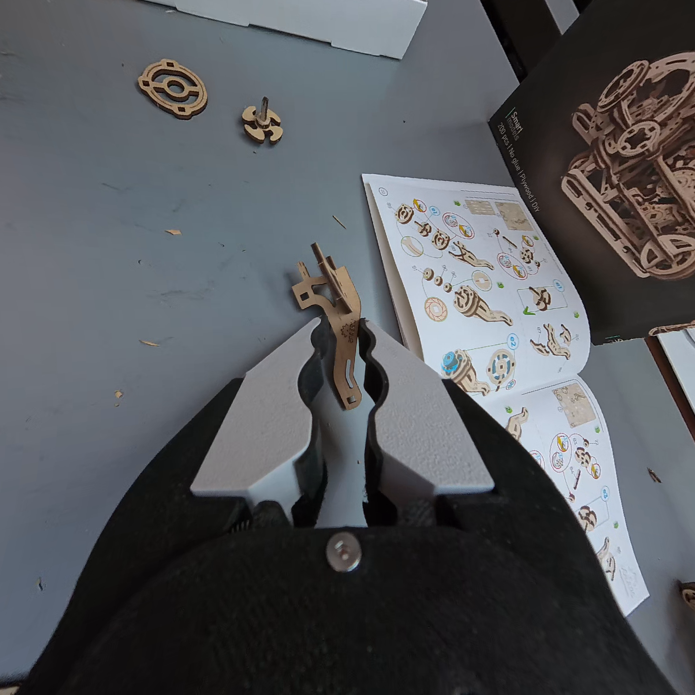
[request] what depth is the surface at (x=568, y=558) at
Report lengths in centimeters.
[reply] 5.2 centimetres
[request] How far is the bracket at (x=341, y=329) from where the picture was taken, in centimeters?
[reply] 14.7 centimetres
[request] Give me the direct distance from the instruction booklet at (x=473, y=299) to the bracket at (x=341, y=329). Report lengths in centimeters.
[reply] 8.6 centimetres
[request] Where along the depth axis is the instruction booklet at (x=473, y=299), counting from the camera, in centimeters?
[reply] 17.6 centimetres
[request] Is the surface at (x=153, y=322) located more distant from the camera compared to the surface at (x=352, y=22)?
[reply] no
